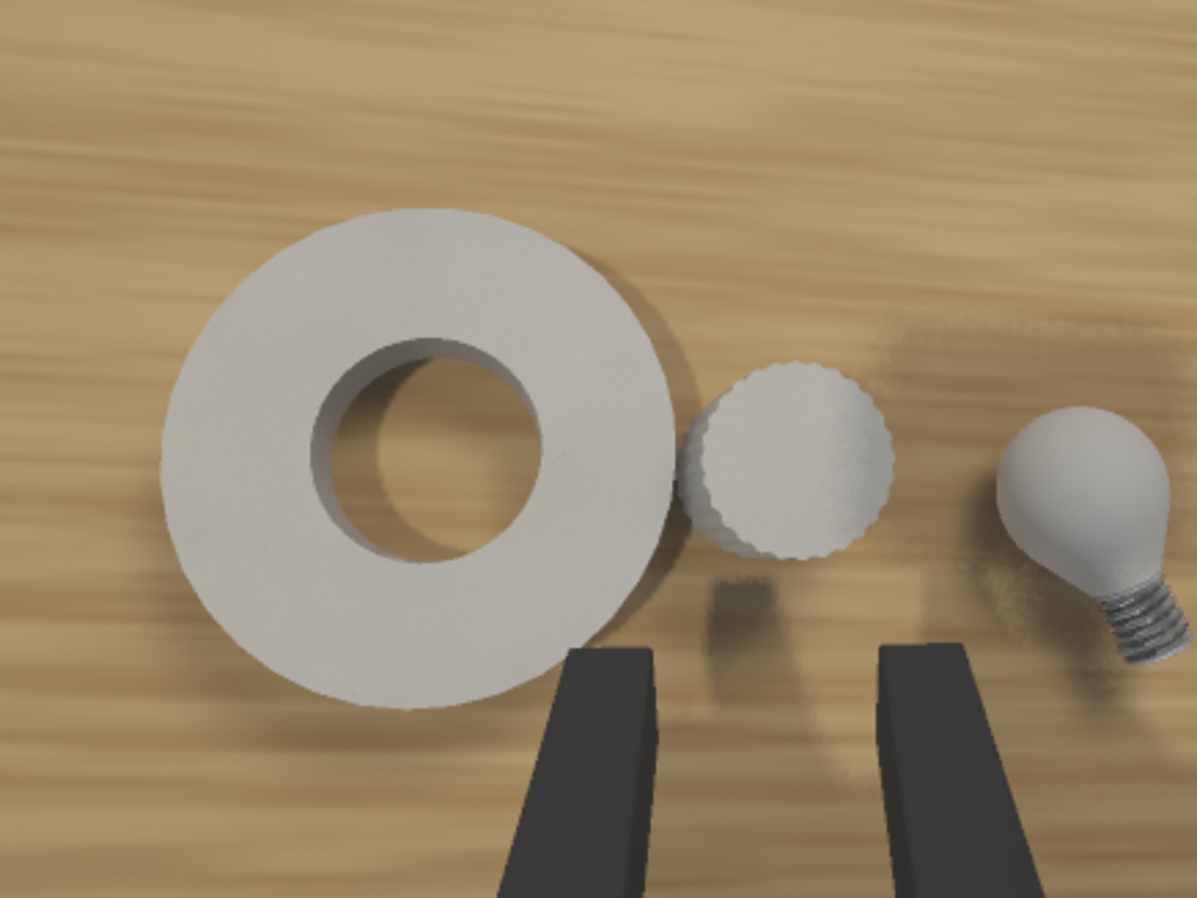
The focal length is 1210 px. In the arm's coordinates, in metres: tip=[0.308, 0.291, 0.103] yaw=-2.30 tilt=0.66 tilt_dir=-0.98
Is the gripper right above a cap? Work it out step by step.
Cap: at (786, 465)
Spot straight below the gripper: (688, 647)
Offset right in the image ≈ 0.009 m
Offset up in the image ≈ 0.027 m
Image right, in the arm's axes = (cos(yaw), sin(yaw)) = (cos(-2.30), sin(-2.30)) = (-0.666, -0.746)
Image up, in the arm's axes = (-sin(yaw), cos(yaw)) = (0.746, -0.666)
Move = offset right × image right + offset up × image up = 0.009 × (-0.666, -0.746) + 0.027 × (0.746, -0.666) = (0.014, -0.025) m
Target = tip + move = (0.308, 0.291) + (0.014, -0.025) = (0.322, 0.266) m
Distance to move = √(0.014² + (-0.025)²) = 0.029 m
Lined up (within 0.02 m)? 0.029 ≥ 0.02, so no
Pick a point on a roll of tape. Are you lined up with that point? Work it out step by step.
Roll of tape: at (292, 410)
Spot straight below the gripper: (688, 647)
Offset right in the image ≈ -0.059 m
Offset up in the image ≈ 0.034 m
Image right, in the arm's axes = (cos(yaw), sin(yaw)) = (cos(-2.30), sin(-2.30)) = (-0.666, -0.746)
Image up, in the arm's axes = (-sin(yaw), cos(yaw)) = (0.746, -0.666)
Move = offset right × image right + offset up × image up = -0.059 × (-0.666, -0.746) + 0.034 × (0.746, -0.666) = (0.065, 0.021) m
Target = tip + move = (0.308, 0.291) + (0.065, 0.021) = (0.373, 0.312) m
Distance to move = √(0.065² + 0.021²) = 0.068 m
Lined up (within 0.02 m)? 0.068 ≥ 0.02, so no
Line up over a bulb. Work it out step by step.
Bulb: at (1096, 520)
Spot straight below the gripper: (688, 647)
Offset right in the image ≈ 0.058 m
Offset up in the image ≈ 0.019 m
Image right, in the arm's axes = (cos(yaw), sin(yaw)) = (cos(-2.30), sin(-2.30)) = (-0.666, -0.746)
Image up, in the arm's axes = (-sin(yaw), cos(yaw)) = (0.746, -0.666)
Move = offset right × image right + offset up × image up = 0.058 × (-0.666, -0.746) + 0.019 × (0.746, -0.666) = (-0.024, -0.056) m
Target = tip + move = (0.308, 0.291) + (-0.024, -0.056) = (0.284, 0.235) m
Distance to move = √((-0.024)² + (-0.056)²) = 0.061 m
Lined up before moving (within 0.02 m)? 0.061 ≥ 0.02, so no
